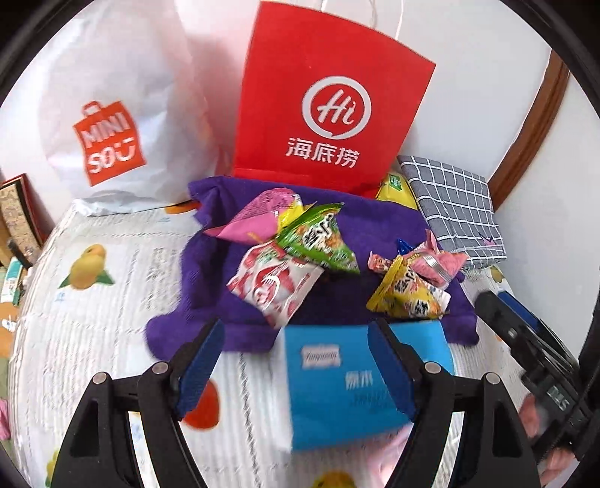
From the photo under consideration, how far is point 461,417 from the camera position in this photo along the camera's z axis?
0.17 m

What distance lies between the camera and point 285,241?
0.681ft

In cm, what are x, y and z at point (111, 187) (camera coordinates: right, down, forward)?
(-22.1, -8.8, 20.2)

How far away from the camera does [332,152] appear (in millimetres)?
275

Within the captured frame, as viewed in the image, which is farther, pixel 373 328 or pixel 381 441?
pixel 381 441

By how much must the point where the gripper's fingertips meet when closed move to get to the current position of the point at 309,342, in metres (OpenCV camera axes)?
(0.009, 0.019, 0.017)

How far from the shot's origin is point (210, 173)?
280 mm

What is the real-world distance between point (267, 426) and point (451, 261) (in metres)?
0.28

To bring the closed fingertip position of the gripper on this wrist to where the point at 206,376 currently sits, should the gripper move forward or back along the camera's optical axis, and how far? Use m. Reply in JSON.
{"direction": "back", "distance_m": 0.048}

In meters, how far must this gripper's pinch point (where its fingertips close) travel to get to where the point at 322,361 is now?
0.04

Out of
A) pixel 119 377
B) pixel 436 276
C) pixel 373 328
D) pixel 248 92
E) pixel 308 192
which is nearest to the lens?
pixel 373 328

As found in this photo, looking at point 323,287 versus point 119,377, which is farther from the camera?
point 323,287

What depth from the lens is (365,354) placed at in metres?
0.15

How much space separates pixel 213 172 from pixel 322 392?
28.9 cm

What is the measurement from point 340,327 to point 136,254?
228 millimetres

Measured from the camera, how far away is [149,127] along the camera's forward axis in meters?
0.17

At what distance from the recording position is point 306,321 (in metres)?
0.22

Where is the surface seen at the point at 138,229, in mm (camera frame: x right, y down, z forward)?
(-196, -39, 239)

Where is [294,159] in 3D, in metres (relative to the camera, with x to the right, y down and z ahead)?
(-0.001, -0.131, 0.279)

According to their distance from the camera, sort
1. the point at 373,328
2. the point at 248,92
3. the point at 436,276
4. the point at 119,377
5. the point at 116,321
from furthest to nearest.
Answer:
the point at 436,276 → the point at 248,92 → the point at 116,321 → the point at 119,377 → the point at 373,328

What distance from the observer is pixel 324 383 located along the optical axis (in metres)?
0.13

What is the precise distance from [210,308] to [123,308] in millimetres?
96

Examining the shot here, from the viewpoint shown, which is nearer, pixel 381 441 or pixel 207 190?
pixel 381 441

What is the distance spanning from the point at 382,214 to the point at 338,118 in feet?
0.55

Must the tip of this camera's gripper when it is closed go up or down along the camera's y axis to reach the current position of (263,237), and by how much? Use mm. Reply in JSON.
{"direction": "up", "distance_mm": 57}

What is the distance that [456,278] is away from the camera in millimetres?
267

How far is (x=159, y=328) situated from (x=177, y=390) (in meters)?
0.11
